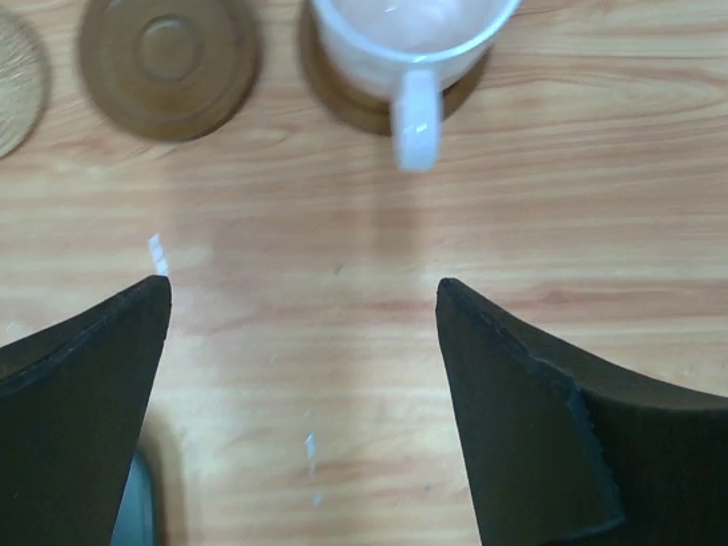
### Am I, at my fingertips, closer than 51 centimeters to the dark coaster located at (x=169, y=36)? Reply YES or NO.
YES

